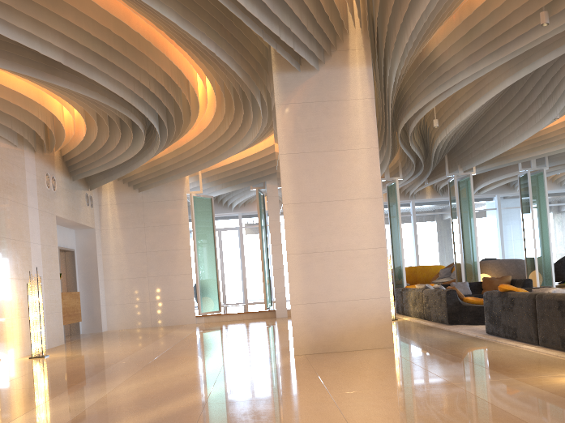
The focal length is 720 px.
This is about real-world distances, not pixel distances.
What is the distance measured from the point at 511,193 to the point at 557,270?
4.78 m

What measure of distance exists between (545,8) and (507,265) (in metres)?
14.4

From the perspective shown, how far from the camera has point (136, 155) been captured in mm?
14788

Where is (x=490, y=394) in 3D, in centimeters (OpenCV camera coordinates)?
(150, 132, 508)

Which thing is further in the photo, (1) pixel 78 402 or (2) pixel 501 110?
(2) pixel 501 110

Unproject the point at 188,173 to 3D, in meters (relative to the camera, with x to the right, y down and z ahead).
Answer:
(-2.15, -0.87, 16.54)

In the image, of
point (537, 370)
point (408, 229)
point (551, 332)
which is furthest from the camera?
point (408, 229)

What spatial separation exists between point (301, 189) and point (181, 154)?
7.44 m

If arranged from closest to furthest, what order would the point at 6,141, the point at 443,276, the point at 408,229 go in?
the point at 6,141, the point at 443,276, the point at 408,229

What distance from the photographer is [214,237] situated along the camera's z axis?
772 inches

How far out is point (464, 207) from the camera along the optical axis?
1972cm

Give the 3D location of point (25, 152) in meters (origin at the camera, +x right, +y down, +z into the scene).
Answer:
(-4.60, -1.04, 13.04)

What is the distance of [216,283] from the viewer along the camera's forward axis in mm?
19446

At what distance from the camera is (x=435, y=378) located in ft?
19.9

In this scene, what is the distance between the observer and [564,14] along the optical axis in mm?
7964

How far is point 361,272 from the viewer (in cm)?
889

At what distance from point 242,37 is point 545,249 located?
13387mm

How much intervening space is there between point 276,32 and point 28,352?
750cm

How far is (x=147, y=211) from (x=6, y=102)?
26.1ft

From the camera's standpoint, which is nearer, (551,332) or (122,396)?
(122,396)

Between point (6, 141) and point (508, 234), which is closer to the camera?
point (6, 141)

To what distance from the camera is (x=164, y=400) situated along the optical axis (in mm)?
5943

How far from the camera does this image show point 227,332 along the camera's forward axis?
14.0m
